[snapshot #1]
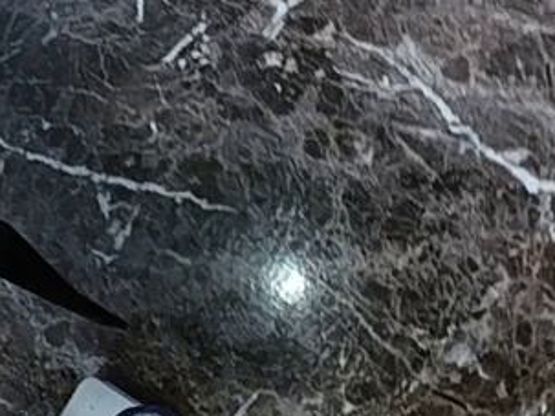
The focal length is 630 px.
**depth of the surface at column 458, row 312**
263mm

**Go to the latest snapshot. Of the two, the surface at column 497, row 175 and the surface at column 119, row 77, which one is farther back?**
The surface at column 119, row 77

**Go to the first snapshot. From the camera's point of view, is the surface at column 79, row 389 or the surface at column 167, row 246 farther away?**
The surface at column 167, row 246

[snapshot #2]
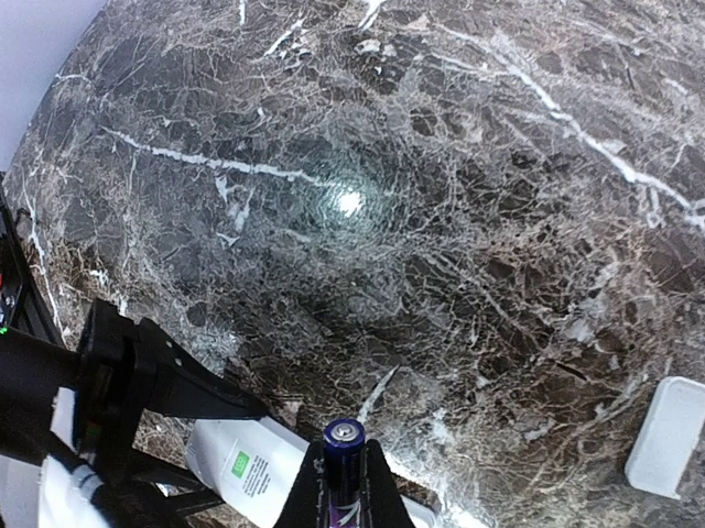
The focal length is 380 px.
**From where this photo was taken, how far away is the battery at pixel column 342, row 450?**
86mm

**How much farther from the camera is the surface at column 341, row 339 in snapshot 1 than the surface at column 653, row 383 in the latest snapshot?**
146mm

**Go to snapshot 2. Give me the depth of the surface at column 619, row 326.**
141mm

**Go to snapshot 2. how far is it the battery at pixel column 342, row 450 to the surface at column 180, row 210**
209mm

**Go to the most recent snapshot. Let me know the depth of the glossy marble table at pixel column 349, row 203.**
198mm

